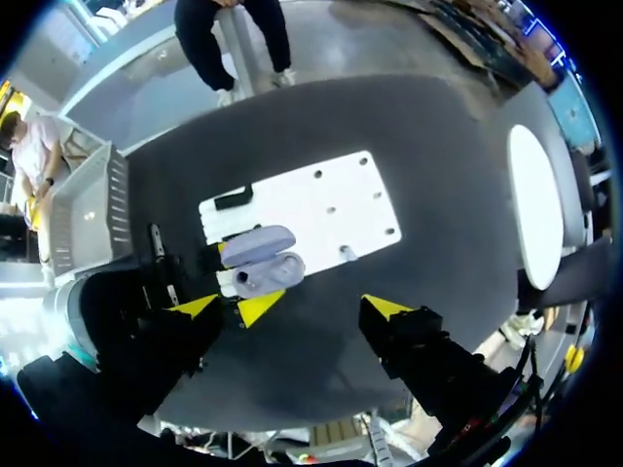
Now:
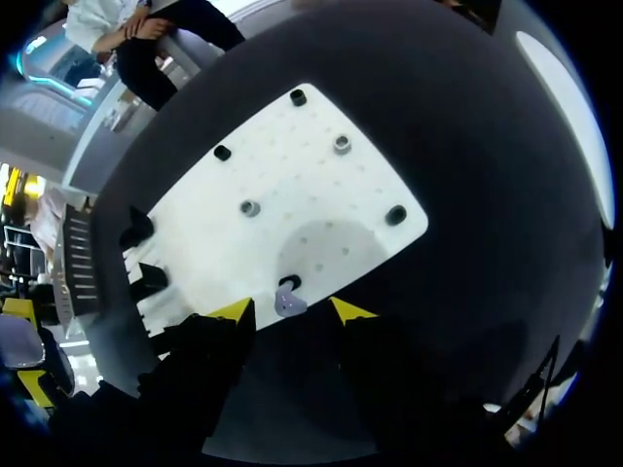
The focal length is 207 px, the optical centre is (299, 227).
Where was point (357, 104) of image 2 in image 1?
[387, 175]
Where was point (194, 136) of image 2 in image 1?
[290, 148]
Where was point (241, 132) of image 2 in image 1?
[329, 166]
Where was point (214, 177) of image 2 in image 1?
[310, 185]
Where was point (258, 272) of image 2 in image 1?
[330, 241]
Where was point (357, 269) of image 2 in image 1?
[372, 248]
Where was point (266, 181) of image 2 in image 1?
[341, 200]
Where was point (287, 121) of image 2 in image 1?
[355, 172]
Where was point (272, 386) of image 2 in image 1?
[318, 304]
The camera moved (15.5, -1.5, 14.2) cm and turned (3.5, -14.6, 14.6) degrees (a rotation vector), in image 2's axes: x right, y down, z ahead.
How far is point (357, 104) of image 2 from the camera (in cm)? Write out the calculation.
Match in image 1: (387, 175)
Lens distortion: too large to triangulate
Depth by eye: about 14.4 cm
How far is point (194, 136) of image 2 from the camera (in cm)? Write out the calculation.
Match in image 1: (290, 148)
Lens distortion: too large to triangulate
Depth by eye: about 19.2 cm
